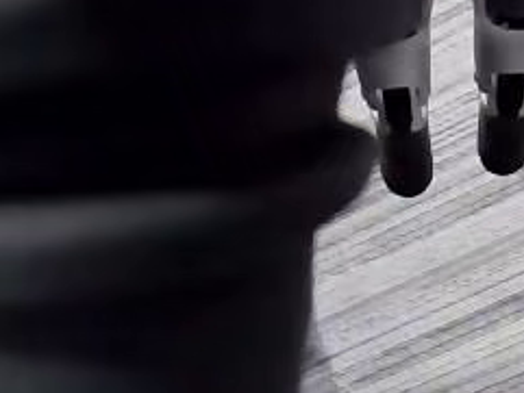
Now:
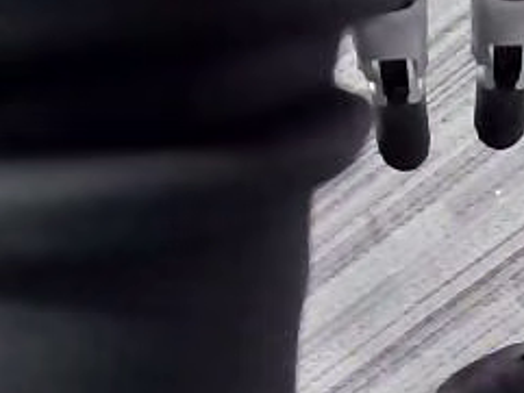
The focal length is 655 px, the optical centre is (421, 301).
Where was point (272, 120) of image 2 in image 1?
on the gripper
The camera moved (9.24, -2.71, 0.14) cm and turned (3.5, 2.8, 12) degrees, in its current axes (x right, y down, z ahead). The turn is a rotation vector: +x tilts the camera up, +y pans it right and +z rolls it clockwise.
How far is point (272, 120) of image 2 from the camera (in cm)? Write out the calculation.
Same point in image 1: it moves with the camera, so can't triangulate
Depth ≈ 5.6 cm
